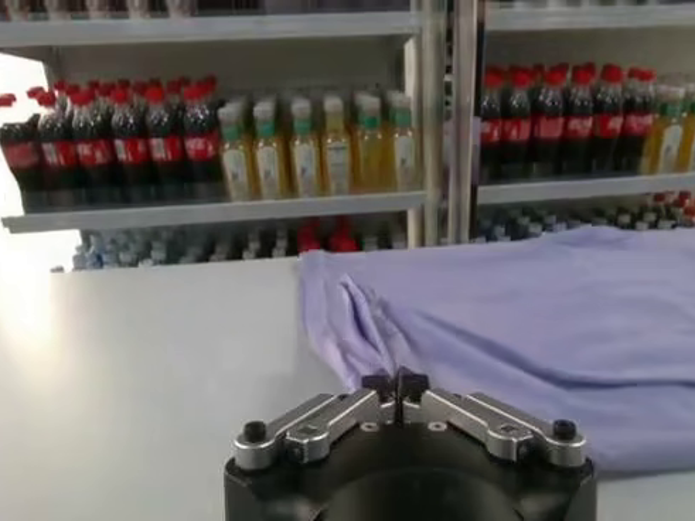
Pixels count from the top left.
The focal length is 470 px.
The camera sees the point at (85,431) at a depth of 11.0 in.
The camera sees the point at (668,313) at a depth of 12.6 in.
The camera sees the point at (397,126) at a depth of 39.0 in.
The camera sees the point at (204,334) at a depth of 14.7 in.
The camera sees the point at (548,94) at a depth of 39.2 in.
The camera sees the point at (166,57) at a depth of 47.8 in.
